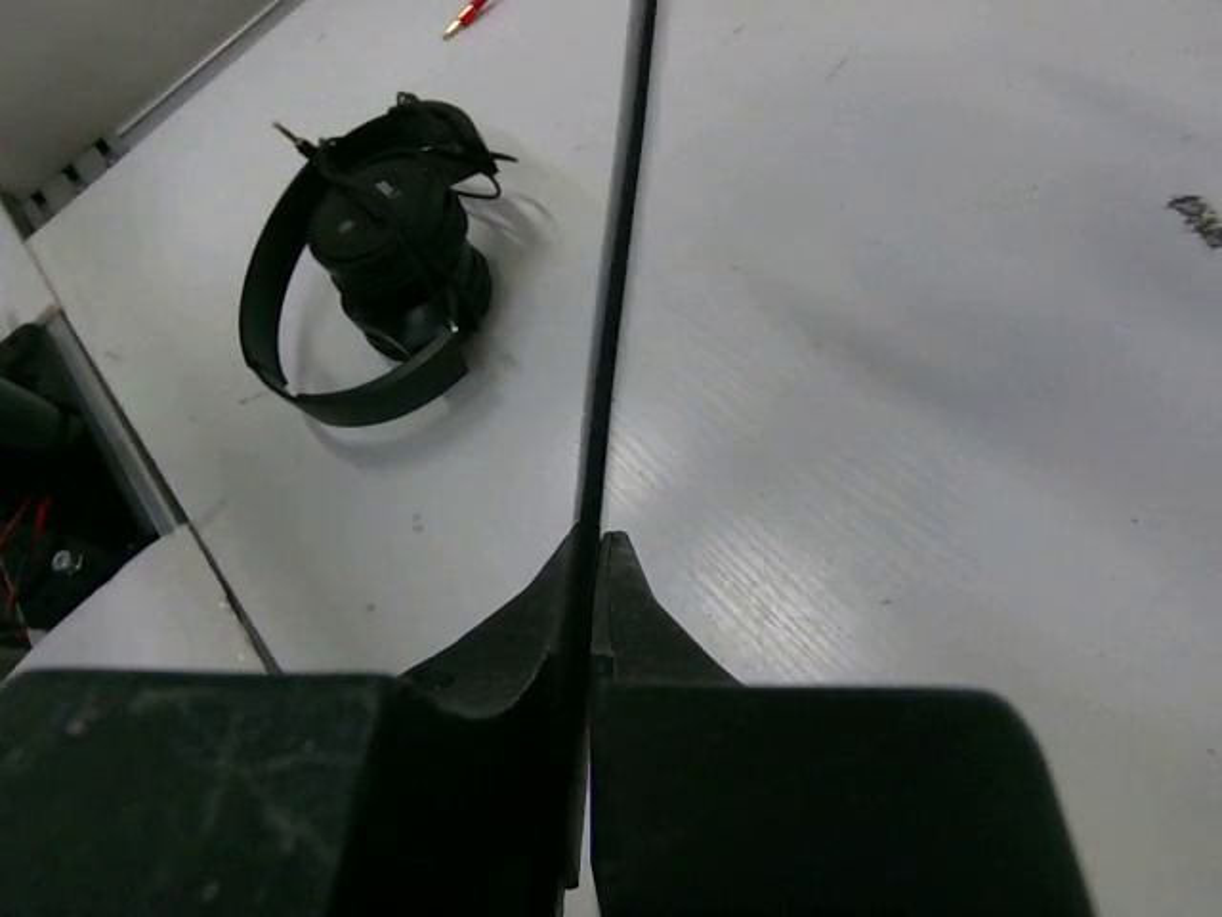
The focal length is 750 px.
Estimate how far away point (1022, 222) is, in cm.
30.6
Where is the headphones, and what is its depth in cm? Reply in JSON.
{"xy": [371, 201], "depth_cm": 31.8}
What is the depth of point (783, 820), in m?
0.03
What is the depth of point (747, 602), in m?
0.28
